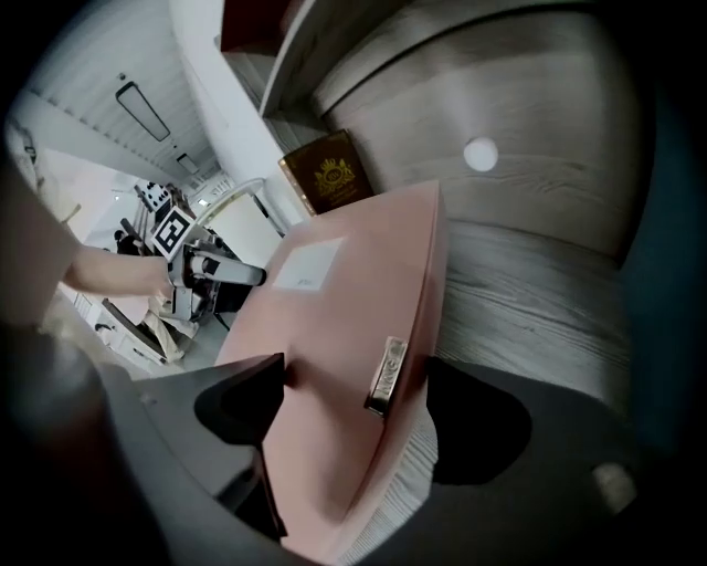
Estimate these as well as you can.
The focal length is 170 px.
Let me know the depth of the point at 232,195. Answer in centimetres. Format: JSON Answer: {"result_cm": 68}
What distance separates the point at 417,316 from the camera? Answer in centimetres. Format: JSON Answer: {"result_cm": 10}
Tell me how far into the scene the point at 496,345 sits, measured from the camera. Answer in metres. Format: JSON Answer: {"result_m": 0.12}
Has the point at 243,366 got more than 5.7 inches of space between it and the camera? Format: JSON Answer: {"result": false}
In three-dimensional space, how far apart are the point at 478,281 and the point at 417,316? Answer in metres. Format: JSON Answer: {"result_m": 0.14}
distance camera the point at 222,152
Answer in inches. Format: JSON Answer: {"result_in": 59}
